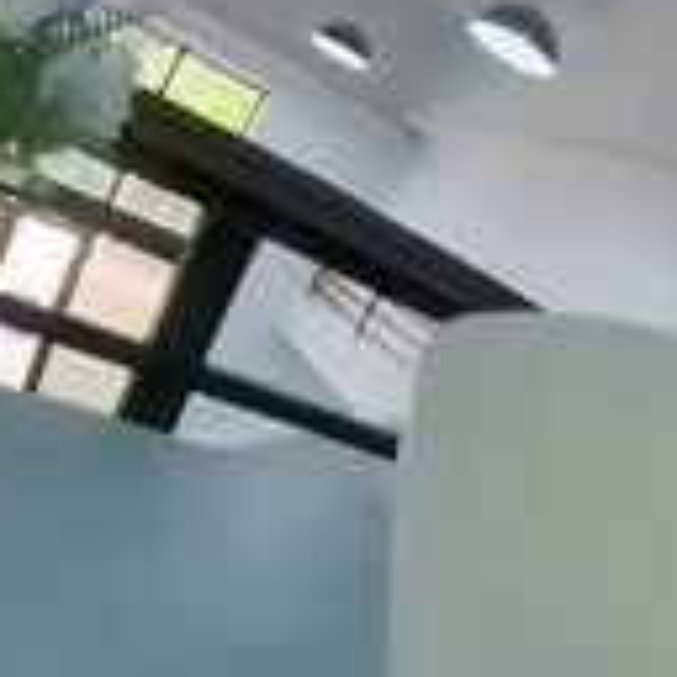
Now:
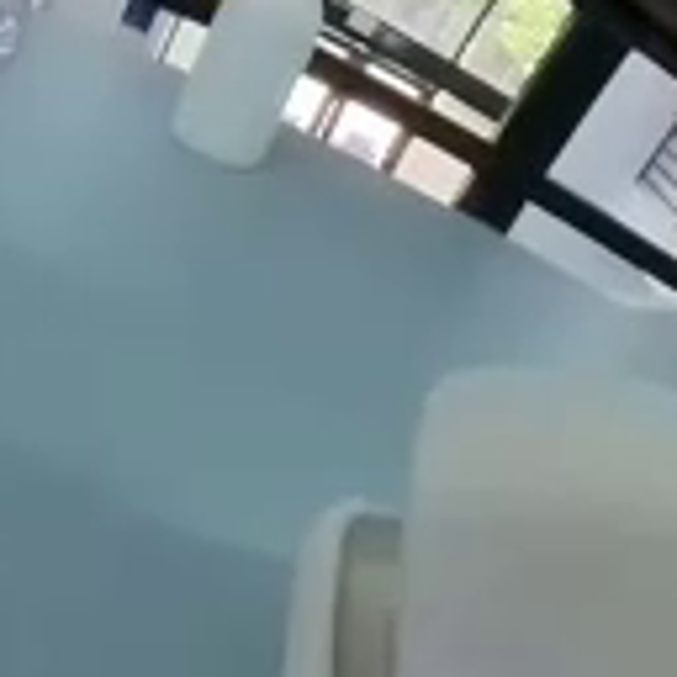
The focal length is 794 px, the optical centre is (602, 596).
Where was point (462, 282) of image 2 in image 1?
[144, 498]
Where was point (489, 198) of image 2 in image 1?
[150, 397]
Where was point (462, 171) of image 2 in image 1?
[120, 376]
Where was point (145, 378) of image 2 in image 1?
out of view
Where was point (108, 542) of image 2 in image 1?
out of view
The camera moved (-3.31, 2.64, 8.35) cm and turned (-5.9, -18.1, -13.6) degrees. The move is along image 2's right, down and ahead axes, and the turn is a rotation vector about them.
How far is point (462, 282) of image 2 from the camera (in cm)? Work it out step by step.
Match in image 1: (144, 498)
Lens distortion: too large to triangulate
Estimated depth ≈ 50.0 cm
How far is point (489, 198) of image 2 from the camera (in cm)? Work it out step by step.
Match in image 1: (150, 397)
Lens distortion: too large to triangulate
Estimated depth ≈ 71.7 cm
